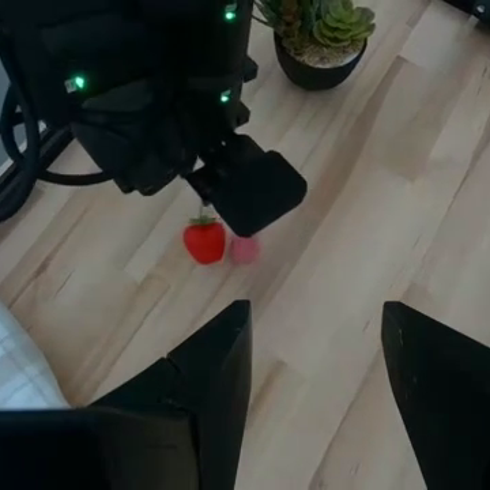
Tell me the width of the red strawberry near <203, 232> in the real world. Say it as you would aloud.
Four centimetres.
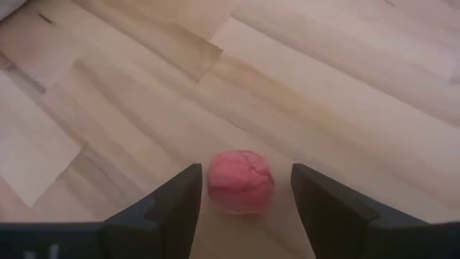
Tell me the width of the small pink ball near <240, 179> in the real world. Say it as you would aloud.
Three centimetres.
